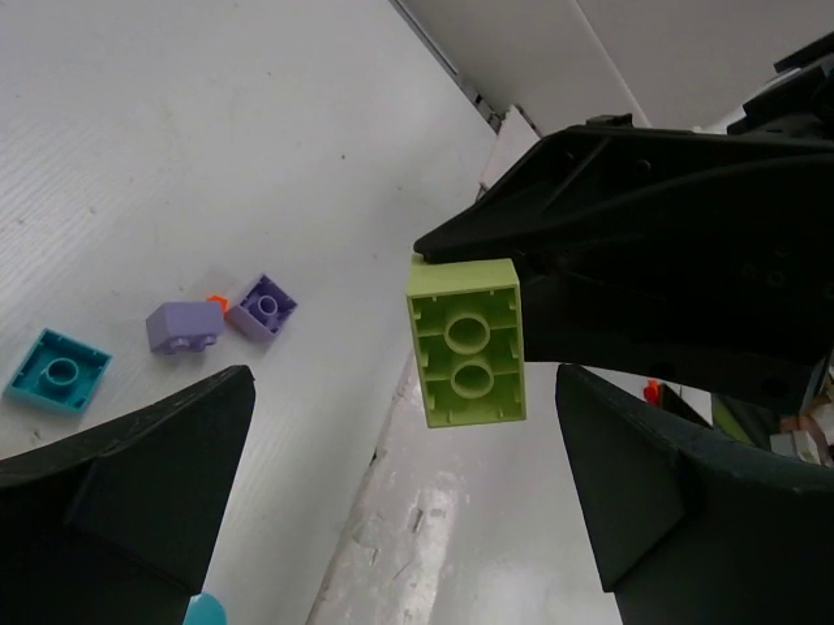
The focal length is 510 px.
[request] Please say which is farther from the gripper's fingertips: the teal block seen at x=59, y=374 or the lime green lego block seen at x=464, y=305.
[reply] The teal block
[request] With the purple block seen at x=180, y=326 as the reference, is the lime green lego block seen at x=464, y=305 to its left or right in the image?
[reply] Right
[request] Would you say the lime green lego block seen at x=464, y=305 is farther from the viewer than the purple block seen at x=180, y=326, or closer to the viewer?
[reply] Closer
